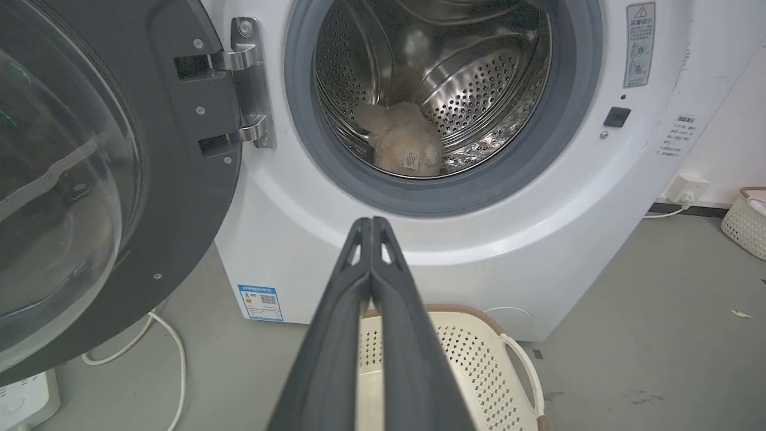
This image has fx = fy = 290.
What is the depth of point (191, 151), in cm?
28.1
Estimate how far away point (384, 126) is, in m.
0.587
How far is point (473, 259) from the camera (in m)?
0.440
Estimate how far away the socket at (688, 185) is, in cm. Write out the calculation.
Physical size ~ 10.0 cm
Opposite edges: (678, 203), (695, 175)
Size in the image = sqrt((695 - 678)**2 + (203 - 175)**2) = 33 px
Distance from the camera = focal length * physical size / size in the image = 290 * 10.0 / 33 = 87.9 cm
